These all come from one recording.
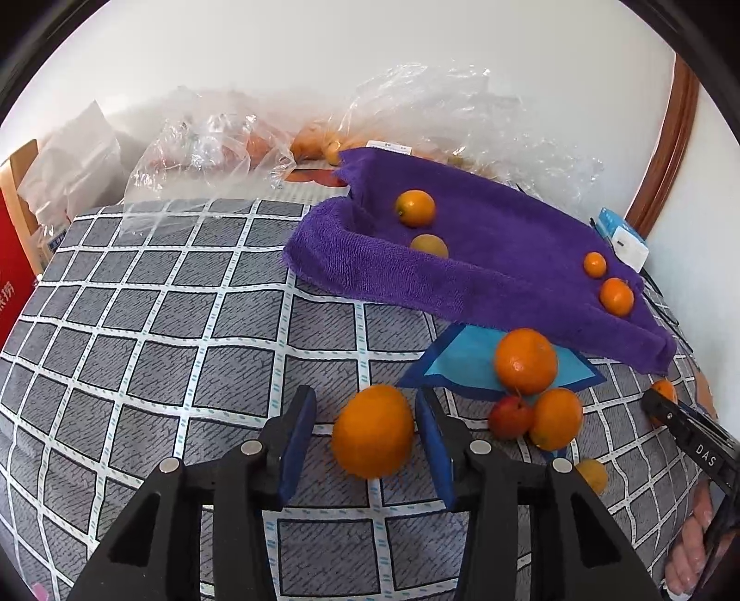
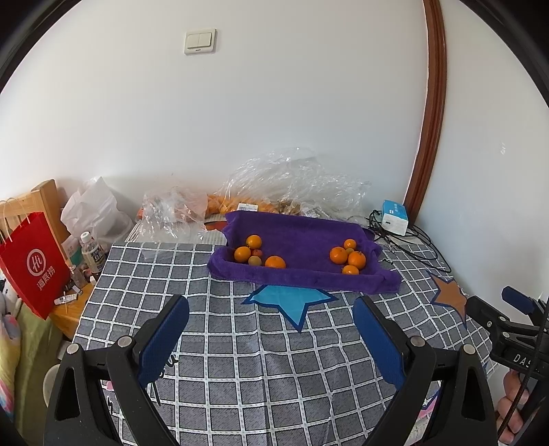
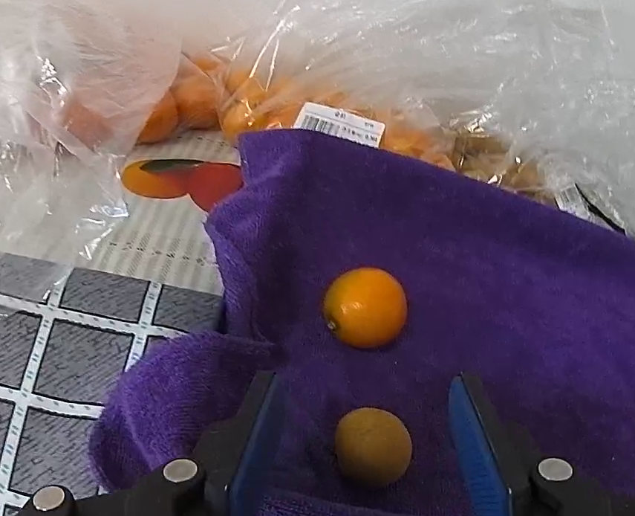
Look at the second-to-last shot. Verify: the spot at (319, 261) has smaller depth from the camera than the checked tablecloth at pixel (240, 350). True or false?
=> False.
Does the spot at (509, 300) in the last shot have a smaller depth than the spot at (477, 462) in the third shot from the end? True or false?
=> False.
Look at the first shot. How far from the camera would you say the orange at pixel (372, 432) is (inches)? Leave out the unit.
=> 3.7
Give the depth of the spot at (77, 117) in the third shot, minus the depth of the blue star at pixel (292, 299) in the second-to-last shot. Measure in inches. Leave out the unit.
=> -6.5
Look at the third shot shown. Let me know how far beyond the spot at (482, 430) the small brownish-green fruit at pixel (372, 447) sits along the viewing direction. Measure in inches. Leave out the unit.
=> 2.0
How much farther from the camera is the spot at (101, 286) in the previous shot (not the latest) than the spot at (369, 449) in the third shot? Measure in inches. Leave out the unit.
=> 7.0
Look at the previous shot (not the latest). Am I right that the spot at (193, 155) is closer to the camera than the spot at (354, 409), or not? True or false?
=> False.
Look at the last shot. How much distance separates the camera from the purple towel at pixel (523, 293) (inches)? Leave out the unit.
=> 9.5
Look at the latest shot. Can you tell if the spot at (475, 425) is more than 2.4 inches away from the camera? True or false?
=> True.
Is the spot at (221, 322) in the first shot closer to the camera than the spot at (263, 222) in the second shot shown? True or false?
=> True.
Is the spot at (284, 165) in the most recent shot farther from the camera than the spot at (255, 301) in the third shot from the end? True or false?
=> True.
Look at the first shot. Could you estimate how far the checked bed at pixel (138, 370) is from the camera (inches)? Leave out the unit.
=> 4.4
